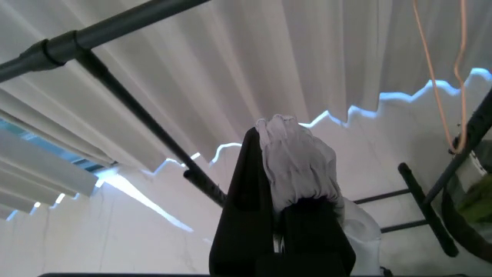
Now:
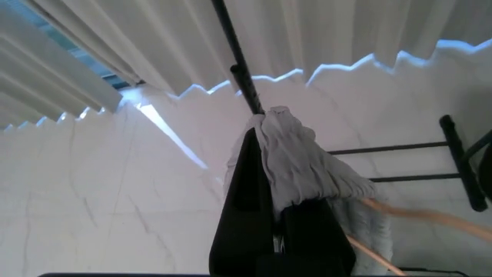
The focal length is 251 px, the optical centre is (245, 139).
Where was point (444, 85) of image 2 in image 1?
[395, 133]
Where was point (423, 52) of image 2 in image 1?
[370, 105]
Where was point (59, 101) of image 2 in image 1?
[31, 193]
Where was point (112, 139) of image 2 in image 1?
[88, 225]
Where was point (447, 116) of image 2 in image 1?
[403, 164]
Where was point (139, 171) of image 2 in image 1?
[117, 258]
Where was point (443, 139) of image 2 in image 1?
[405, 186]
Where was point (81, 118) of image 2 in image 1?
[56, 205]
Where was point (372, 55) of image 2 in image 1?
[327, 112]
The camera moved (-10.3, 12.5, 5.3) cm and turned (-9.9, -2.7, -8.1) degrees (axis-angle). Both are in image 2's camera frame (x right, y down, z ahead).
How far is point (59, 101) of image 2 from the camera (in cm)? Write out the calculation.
Same point in image 1: (31, 193)
Lens distortion: small
Without the rotation = (31, 193) rotated by (9.9, 2.7, 8.1) degrees = (51, 120)
Shift in y = 120 - 101 = 19 px
Pixels from centre = 120 - 139 = -19 px
Depth = (focal length · move down - pixels from centre · move ahead) / shift = (251 · 12.5 - (-19) · 5.3) / 19 = (3137.5 - (-100.7)) / 19 = 3238.2 / 19 = 170.4 cm
